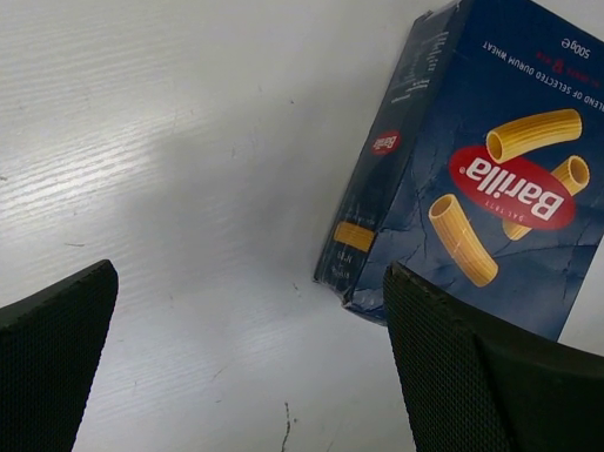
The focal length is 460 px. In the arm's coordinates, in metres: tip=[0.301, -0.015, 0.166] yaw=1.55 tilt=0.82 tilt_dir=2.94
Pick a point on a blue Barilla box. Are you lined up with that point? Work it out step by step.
Blue Barilla box: at (502, 147)
Going straight down, the gripper lands at: (211, 221)
Gap right in the image ≈ 0.158 m
Gap up in the image ≈ 0.047 m
Image right, in the arm's axes = (cos(yaw), sin(yaw)) = (cos(1.55), sin(1.55)) = (0.021, 1.000)
Image up, in the arm's axes = (-sin(yaw), cos(yaw)) = (-1.000, 0.021)
Move = gap right × image right + gap up × image up = 0.158 × (0.021, 1.000) + 0.047 × (-1.000, 0.021) = (-0.044, 0.159) m
Goal = tip + move = (0.301, -0.015) + (-0.044, 0.159) = (0.257, 0.144) m
Length of the move = √((-0.044)² + 0.159²) = 0.165 m
Lined up (within 0.02 m)? 0.165 ≥ 0.02, so no
